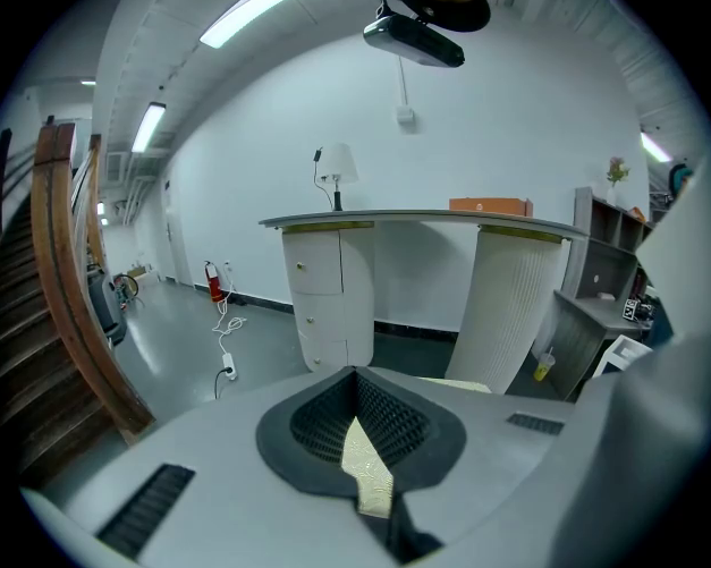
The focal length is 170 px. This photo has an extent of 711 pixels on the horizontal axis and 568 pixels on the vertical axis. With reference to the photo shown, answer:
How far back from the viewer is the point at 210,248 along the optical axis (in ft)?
4.978

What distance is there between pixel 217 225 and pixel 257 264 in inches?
27.30

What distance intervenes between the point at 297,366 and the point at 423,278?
32.96 inches

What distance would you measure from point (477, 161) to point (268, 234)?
53.99 inches

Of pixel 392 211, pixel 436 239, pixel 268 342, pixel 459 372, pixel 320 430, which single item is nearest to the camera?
pixel 320 430

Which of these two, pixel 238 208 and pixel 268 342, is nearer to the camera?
pixel 268 342

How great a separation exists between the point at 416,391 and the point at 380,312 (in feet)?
3.320

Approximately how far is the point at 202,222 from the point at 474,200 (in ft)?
7.671

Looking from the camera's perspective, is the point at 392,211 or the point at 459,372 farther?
the point at 459,372

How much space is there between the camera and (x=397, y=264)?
0.936m

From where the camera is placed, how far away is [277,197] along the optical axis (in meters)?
1.043

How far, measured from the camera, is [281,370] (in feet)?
2.672

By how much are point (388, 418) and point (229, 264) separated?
6.193 feet

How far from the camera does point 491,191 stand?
64.3 centimetres

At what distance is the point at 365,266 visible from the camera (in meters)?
0.633

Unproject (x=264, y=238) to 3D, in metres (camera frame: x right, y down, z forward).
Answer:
(-0.690, -0.347, 1.193)

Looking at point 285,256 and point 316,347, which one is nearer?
point 285,256

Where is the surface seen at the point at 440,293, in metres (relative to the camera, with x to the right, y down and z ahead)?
(0.475, 0.051, 0.901)

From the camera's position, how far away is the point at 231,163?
42.70 inches

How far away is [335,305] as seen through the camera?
2.027 feet

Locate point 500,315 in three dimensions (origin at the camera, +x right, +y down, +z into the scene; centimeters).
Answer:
(43.7, 9.6, 42.4)

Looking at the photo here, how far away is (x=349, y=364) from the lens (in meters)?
0.736

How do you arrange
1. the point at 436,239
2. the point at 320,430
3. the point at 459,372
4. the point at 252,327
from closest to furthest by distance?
the point at 320,430 < the point at 459,372 < the point at 436,239 < the point at 252,327
